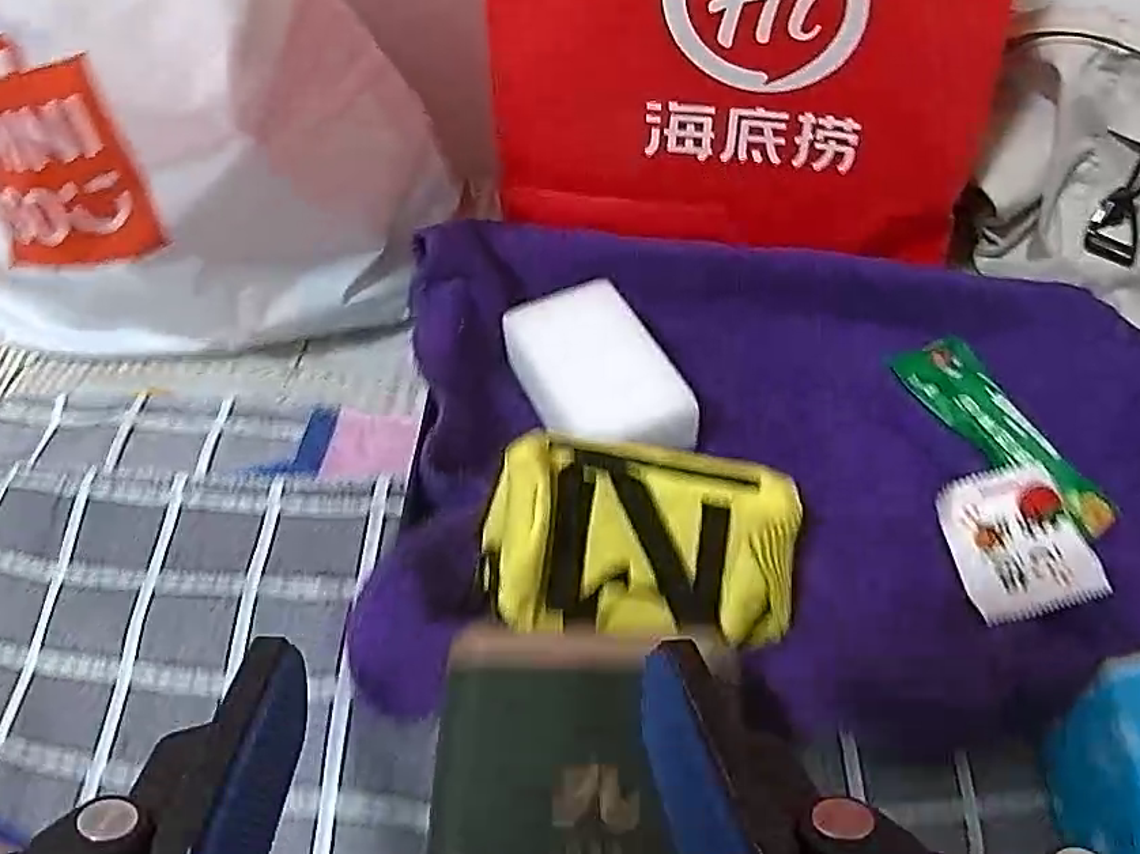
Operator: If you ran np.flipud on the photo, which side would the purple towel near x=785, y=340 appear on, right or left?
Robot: Right
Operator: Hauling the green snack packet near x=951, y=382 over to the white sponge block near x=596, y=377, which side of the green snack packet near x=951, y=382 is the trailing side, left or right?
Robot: Right
